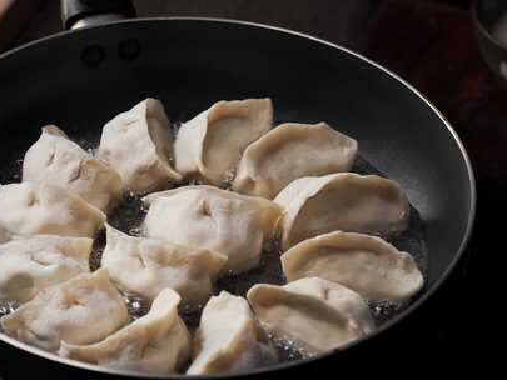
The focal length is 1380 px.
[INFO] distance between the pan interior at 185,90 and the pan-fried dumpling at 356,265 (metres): 0.19
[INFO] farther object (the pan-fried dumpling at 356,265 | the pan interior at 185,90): pan interior
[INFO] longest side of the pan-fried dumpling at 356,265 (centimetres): 6
